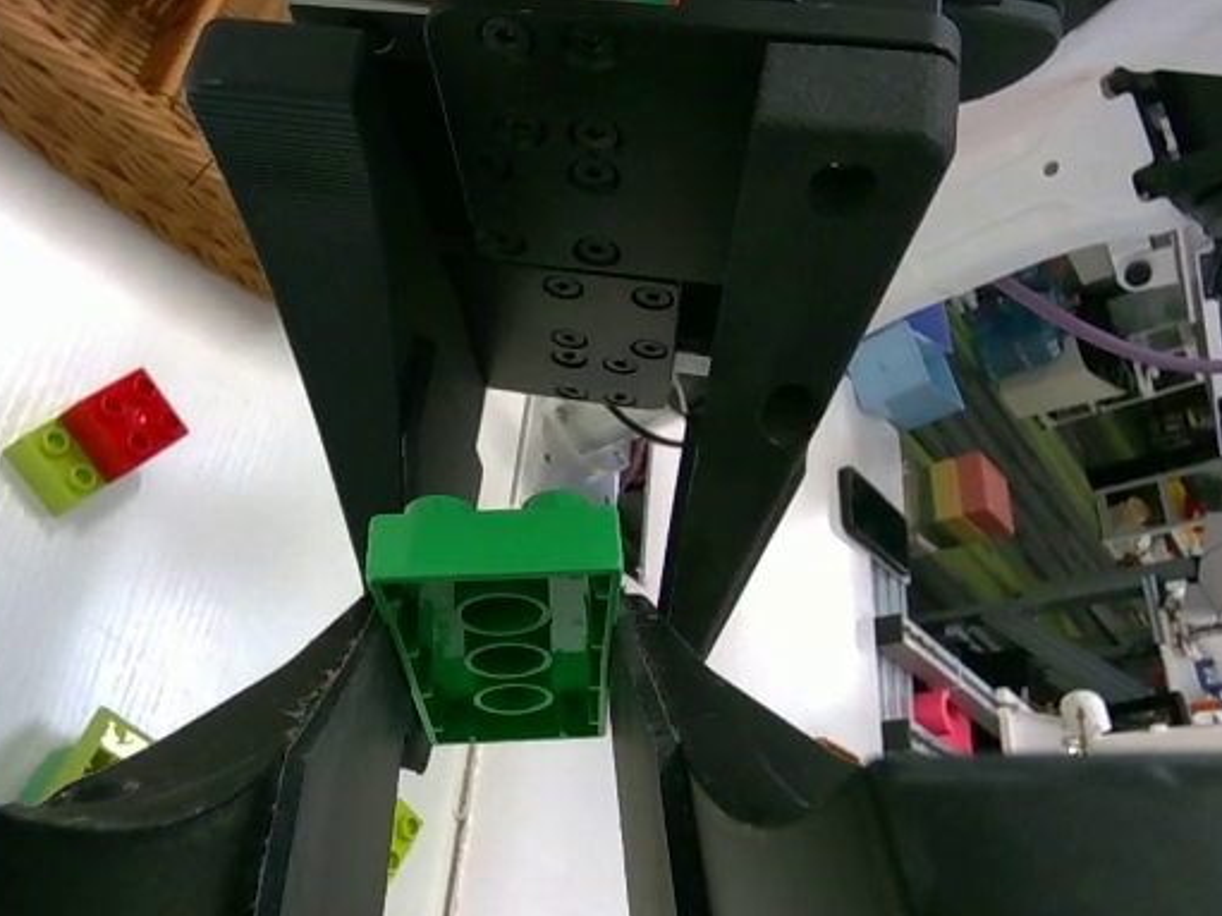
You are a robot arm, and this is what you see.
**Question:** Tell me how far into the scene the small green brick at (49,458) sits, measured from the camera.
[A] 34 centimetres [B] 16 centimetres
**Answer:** A

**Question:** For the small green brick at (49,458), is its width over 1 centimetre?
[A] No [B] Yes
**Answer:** B

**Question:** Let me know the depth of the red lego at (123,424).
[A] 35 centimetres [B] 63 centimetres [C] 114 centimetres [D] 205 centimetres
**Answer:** A

